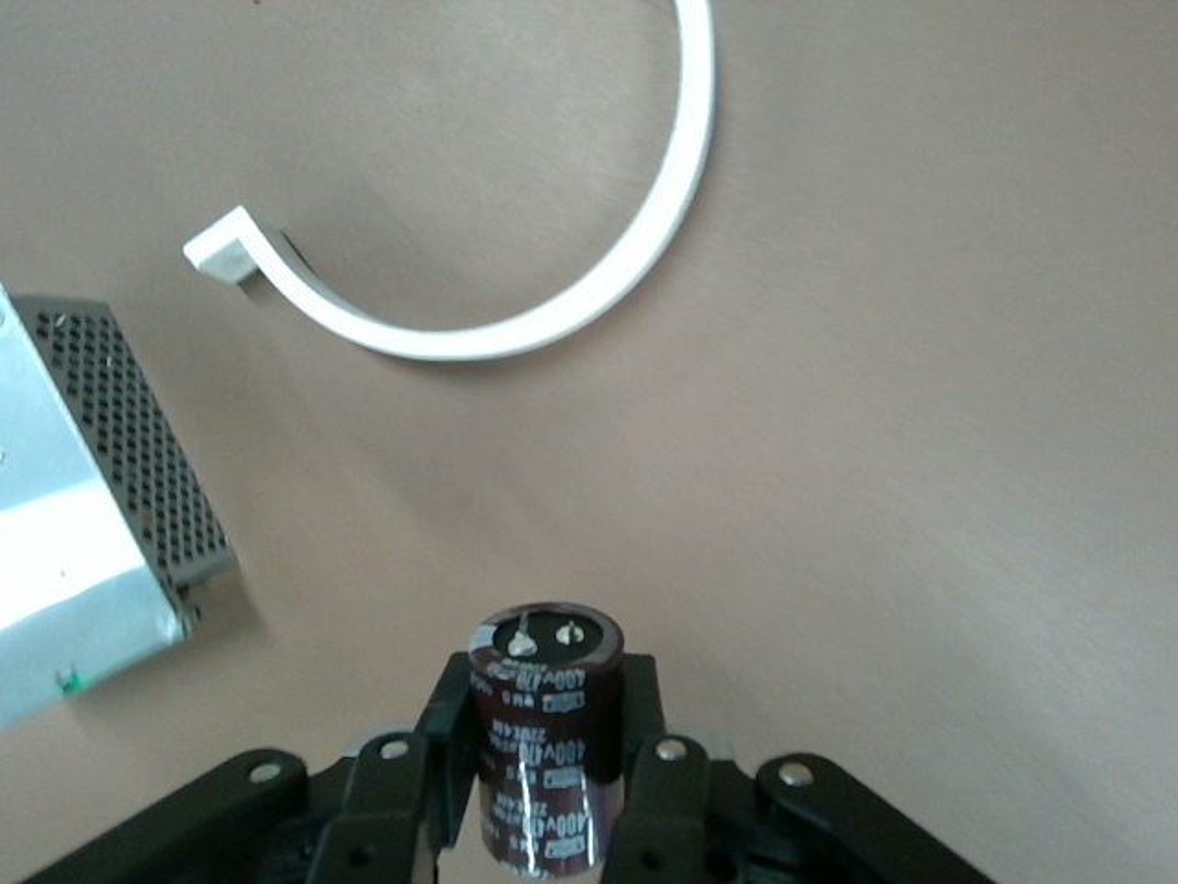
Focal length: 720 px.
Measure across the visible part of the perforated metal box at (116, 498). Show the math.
Real span ≈ 12.5 cm
Edge pixels: (116, 323), (116, 671)
Span in the image = 671 − 323 = 348 px
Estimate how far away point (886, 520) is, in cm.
22.8
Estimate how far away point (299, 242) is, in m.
0.248
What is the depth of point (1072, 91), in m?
0.205
